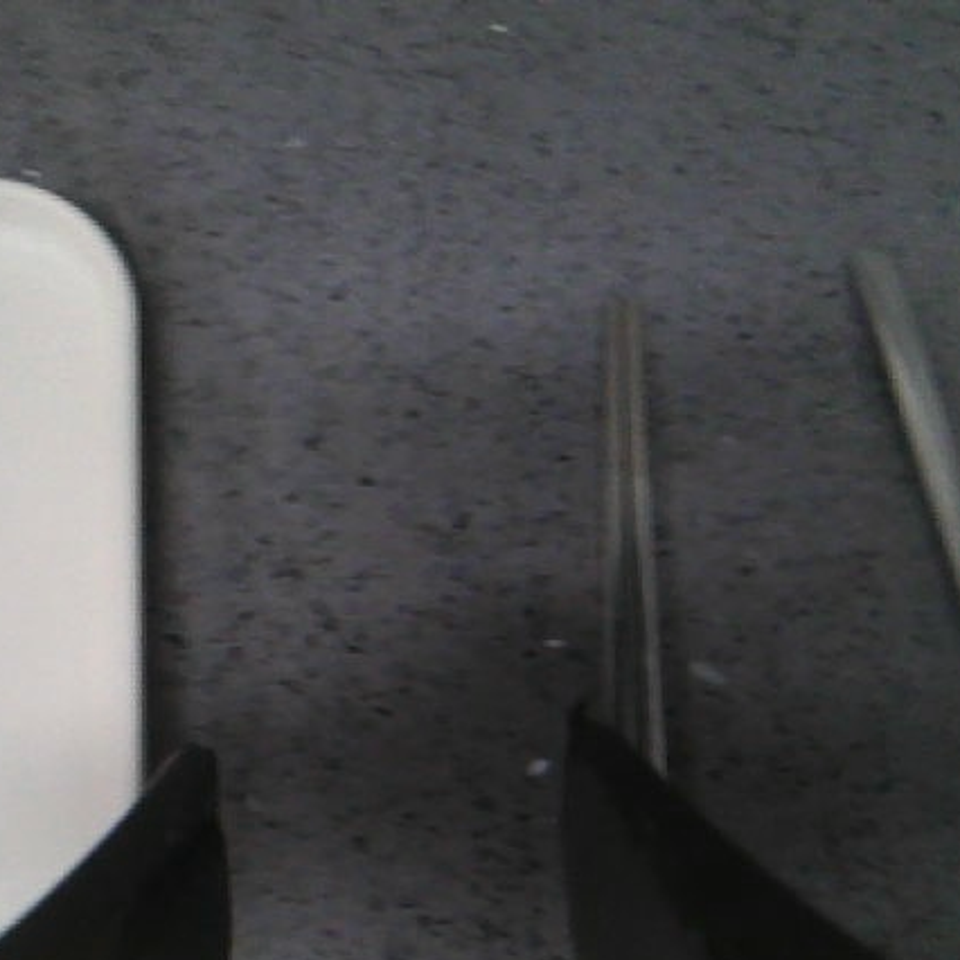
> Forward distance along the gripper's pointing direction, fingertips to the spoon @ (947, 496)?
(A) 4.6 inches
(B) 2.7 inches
A
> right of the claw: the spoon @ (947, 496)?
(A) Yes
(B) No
A
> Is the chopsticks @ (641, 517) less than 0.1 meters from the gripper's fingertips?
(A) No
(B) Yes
A
